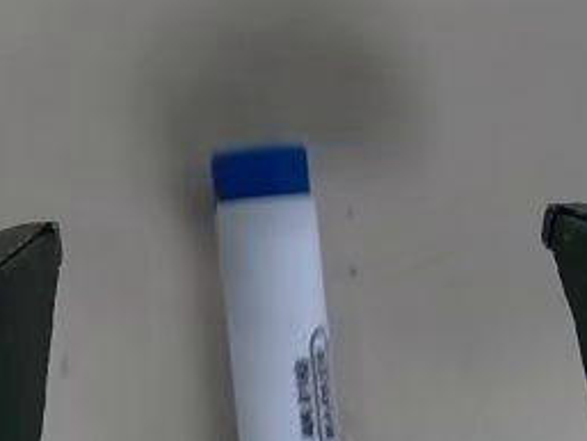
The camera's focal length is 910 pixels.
> For this image, determine the depth of the point at (115, 250). (in centimeters) Reply in plain English.
From where the picture was taken, the point at (115, 250) is about 12.8 cm away.
> Estimate the distance between the camera and the point at (170, 316). (in centimeters) Reply in plain English.
The z-distance from the camera to the point at (170, 316) is 12.8 cm.
> What's the as-the-crow-flies distance from the point at (170, 316) to the point at (115, 250)? (in centimeters) Reply in plain English.
The point at (170, 316) and the point at (115, 250) are 1.2 cm apart.
